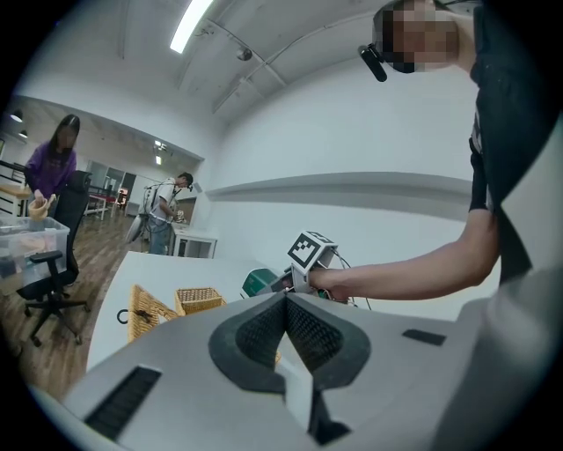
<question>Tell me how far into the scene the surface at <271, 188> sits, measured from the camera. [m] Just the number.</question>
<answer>1.31</answer>
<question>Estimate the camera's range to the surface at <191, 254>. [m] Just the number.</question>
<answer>2.40</answer>
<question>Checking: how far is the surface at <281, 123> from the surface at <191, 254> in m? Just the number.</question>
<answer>2.77</answer>
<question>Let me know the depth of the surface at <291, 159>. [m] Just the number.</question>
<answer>1.01</answer>
